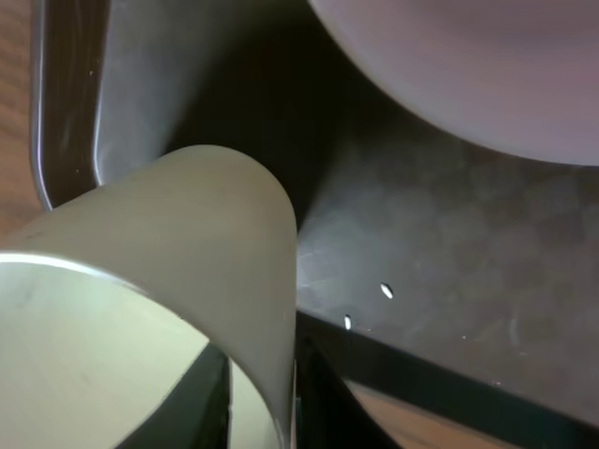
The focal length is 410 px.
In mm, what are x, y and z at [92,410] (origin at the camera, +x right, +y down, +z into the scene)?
(-57, 52, 107)

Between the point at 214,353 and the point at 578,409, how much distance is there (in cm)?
16.1

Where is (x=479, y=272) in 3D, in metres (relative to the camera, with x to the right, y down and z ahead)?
(0.061, 0.016, 0.145)

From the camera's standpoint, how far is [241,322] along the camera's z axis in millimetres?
73

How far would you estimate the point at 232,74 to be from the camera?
0.12m

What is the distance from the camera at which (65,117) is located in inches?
4.95

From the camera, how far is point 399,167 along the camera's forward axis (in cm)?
13.0

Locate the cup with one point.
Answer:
(111, 287)

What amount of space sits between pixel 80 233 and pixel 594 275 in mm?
153

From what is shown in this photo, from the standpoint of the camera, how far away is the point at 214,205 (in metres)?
0.09

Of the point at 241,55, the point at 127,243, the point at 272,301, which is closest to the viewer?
the point at 127,243

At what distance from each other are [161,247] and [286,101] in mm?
72

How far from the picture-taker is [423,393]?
17.4 centimetres

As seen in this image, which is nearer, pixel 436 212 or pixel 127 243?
pixel 127 243

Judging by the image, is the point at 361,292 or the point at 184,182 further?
the point at 361,292

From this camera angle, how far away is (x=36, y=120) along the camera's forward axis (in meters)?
0.12

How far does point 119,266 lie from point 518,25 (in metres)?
0.11

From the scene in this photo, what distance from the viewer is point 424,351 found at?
0.16 m
